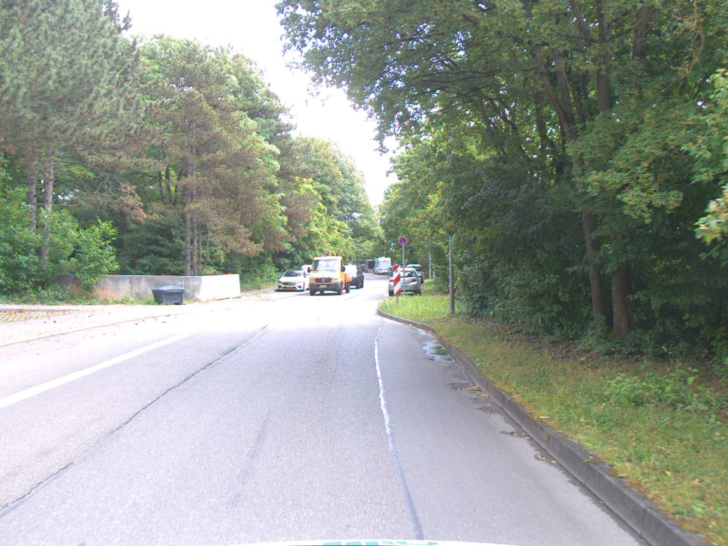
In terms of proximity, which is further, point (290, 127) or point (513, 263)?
point (290, 127)

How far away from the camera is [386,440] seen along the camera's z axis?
22.2 feet

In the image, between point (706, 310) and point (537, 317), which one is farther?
point (537, 317)

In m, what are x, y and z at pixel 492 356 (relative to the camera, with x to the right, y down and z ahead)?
(1.94, 1.20, 11.10)

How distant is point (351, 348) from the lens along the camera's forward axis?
14.3 meters

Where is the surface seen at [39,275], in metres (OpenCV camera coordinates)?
(-11.82, 0.09, 26.41)

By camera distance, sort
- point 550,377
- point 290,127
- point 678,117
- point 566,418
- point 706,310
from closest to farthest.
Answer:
point 566,418 < point 678,117 < point 550,377 < point 706,310 < point 290,127

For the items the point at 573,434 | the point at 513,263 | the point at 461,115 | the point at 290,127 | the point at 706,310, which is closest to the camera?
the point at 573,434

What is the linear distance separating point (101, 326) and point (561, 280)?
40.1ft

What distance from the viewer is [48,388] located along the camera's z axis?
9255 millimetres

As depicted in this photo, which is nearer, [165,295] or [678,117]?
[678,117]

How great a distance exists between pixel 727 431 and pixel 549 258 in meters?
6.88

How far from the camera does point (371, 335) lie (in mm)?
17061

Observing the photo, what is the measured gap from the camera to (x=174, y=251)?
4082cm

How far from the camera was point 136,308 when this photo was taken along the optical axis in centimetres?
2557

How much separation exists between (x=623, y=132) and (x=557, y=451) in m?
3.69

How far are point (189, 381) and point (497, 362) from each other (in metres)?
4.33

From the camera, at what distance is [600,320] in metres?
10.9

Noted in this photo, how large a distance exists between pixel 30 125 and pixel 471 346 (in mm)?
14368

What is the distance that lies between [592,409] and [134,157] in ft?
105

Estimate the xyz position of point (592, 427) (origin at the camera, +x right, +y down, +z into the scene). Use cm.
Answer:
(193, 124, 630)

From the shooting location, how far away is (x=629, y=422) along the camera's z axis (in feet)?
20.1

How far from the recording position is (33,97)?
63.3 ft
